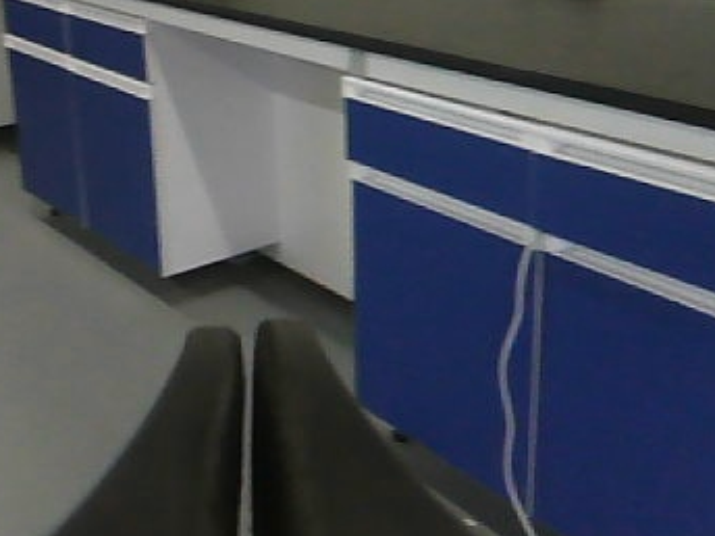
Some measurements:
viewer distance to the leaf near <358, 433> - Not visible.
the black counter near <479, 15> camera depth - 171 centimeters.
